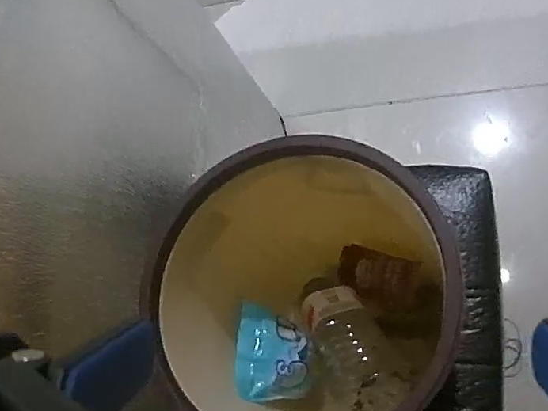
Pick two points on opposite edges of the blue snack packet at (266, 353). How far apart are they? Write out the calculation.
Real span ≈ 7.3 cm
Edge pixels: (234, 353), (311, 354)
Apparent span = √((311 - 234)² + (354 - 353)²) = 77 px
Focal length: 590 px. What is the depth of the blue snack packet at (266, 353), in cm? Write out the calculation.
Depth = focal length · real span / apparent span = 590 · 7.3 / 77 = 55.9 cm
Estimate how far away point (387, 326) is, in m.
0.595
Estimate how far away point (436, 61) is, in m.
1.036
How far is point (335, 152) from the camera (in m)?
0.447
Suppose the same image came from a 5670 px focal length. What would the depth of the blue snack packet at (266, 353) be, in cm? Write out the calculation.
Depth = focal length · real span / apparent span = 5670 · 7.3 / 77 = 537.5 cm
